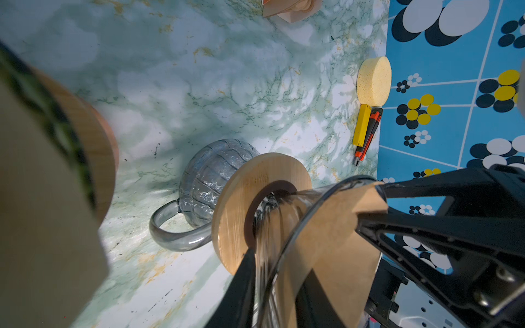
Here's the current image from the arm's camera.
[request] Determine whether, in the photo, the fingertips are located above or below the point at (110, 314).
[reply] Above
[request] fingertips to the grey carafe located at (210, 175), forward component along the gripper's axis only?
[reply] Around 89 millimeters
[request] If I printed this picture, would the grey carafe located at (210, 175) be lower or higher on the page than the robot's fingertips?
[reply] Higher
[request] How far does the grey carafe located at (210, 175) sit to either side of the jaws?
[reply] Left by 60 millimeters
